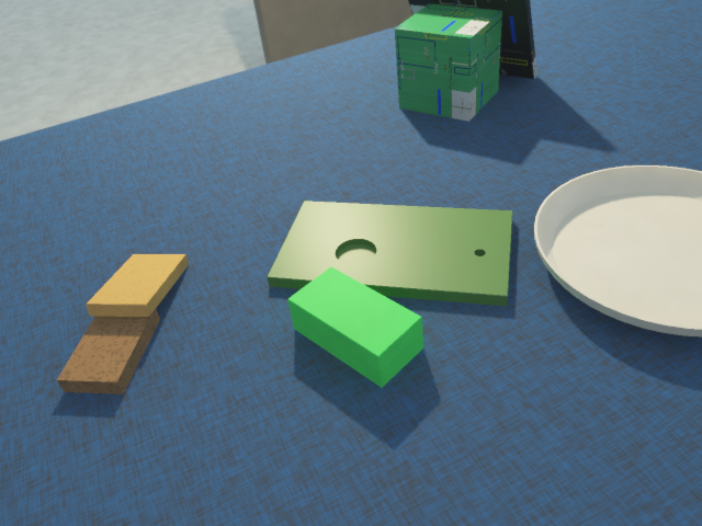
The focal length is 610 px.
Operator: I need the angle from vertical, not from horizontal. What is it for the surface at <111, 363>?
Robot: 90 deg.
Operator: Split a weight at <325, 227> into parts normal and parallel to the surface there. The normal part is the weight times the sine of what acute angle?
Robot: 90 deg.
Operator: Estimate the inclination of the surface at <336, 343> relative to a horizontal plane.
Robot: 90 deg.
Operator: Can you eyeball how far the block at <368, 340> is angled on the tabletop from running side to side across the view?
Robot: 43 deg.
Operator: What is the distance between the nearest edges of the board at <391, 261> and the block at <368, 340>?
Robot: 0.005 m.
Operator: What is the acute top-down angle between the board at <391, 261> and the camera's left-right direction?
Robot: 13 deg.
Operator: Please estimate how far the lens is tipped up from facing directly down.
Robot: 50 deg.
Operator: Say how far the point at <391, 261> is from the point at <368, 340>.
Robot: 0.105 m.
